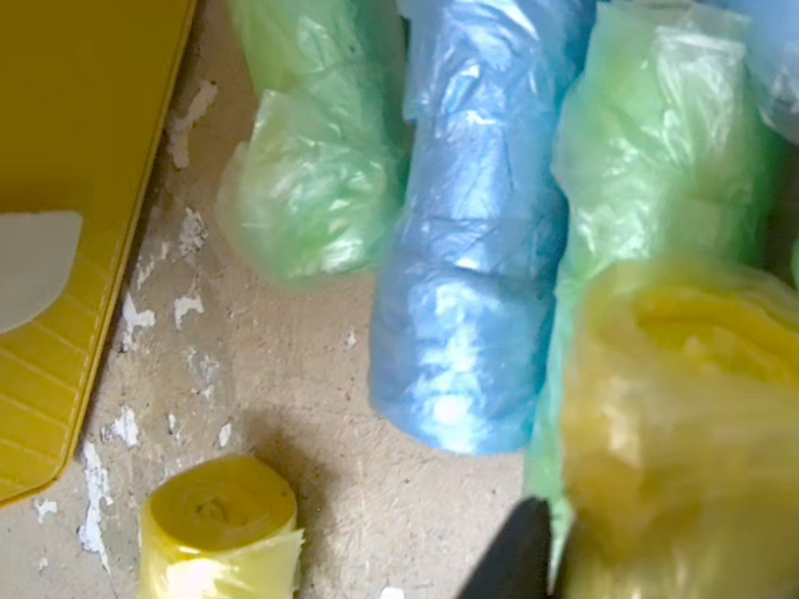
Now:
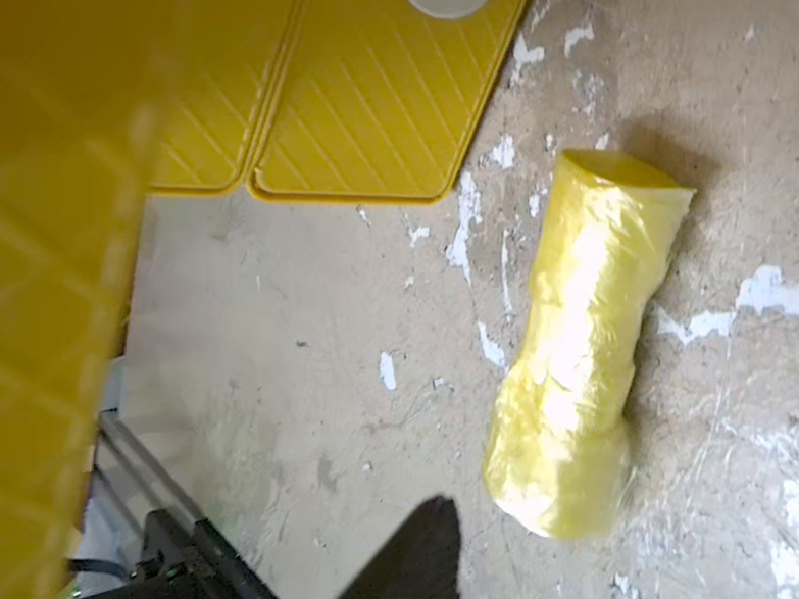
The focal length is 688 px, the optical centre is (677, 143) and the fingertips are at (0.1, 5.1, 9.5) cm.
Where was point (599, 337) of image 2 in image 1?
out of view
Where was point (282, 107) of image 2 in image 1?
out of view
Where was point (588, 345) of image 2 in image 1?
out of view
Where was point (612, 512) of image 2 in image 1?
out of view
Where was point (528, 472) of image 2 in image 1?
out of view
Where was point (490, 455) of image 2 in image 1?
out of view
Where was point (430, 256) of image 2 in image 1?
[61, 536]
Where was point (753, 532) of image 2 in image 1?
out of view
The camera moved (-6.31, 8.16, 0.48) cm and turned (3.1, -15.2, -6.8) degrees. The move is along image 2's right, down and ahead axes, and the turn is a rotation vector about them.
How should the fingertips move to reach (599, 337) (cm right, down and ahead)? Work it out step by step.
Match in image 1: out of view, so can't triangulate
Depth ≈ 19.1 cm
Right of the camera ≈ -2.2 cm
Down from the camera ≈ 5.0 cm
Offset = (right, down, depth) - fingertips = (-2.2, 5.0, 19.1) - (0.1, 5.1, 9.5) = (-2.3, -0.1, 9.6) cm
Is that point where the fingertips would close? no
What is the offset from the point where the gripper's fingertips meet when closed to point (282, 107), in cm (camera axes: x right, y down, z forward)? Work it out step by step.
Match in image 1: out of view, so can't triangulate
Depth ≈ 21.8 cm
Right of the camera = (x - centre x) · depth / focal length = (282 - 677) · 21.8 / 688 = -12.5 cm
Down from the camera = (y - centre y) · depth / focal length = (107 - 143) · 21.8 / 688 = -1.1 cm
Offset = (right, down, depth) - fingertips = (-12.5, -1.1, 21.8) - (0.1, 5.1, 9.5) = (-12.6, -6.2, 12.3) cm
Is that point where the fingertips would close? no
